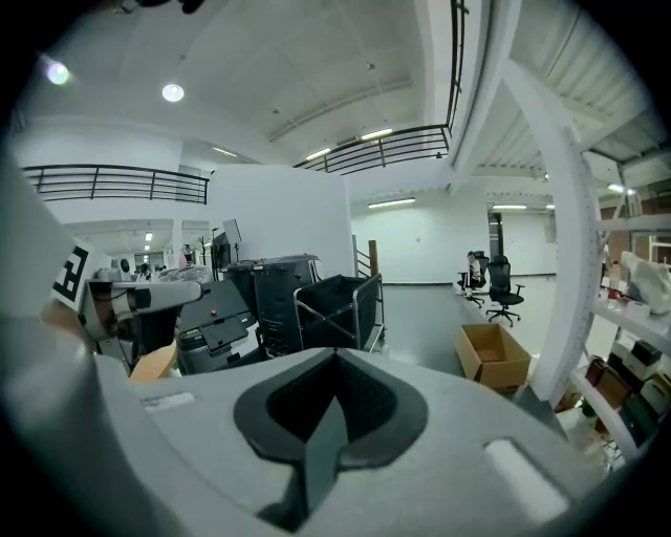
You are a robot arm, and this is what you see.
How far from the camera would you say the spot at pixel (263, 303) is? Tell me briefly.
Close to 4.7ft.
How far from the camera would you say the spot at pixel (399, 267) is? Tell me briefly.
Close to 13.8ft.
How far from the camera would you say the spot at pixel (375, 127) is? Tell me briefly.
Close to 14.6ft.
How far from the camera would you say the spot at pixel (328, 147) is? Tell me briefly.
Close to 17.7ft.
